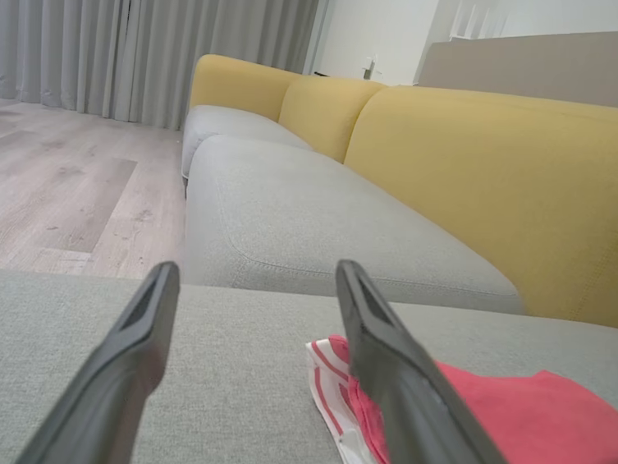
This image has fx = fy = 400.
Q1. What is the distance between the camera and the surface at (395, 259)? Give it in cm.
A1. Estimated at 67.5 cm.

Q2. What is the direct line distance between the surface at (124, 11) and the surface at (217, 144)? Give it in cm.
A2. Roughly 255.1 cm.

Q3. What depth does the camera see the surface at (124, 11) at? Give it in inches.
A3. Looks like 119.1 in.

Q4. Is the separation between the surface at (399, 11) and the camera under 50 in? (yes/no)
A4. No.

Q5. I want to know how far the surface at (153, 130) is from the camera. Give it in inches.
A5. 123.3 in or so.

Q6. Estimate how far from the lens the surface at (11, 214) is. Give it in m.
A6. 1.173 m or so.

